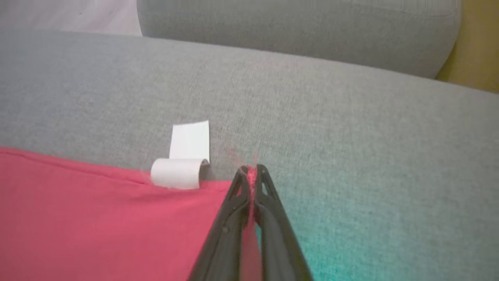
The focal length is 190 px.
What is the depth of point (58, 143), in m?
0.129
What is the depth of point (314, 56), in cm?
30.7
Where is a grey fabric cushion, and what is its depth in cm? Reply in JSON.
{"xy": [388, 34], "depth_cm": 26.9}
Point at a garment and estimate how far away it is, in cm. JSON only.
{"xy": [98, 225], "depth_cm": 9.9}
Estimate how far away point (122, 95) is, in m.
0.150
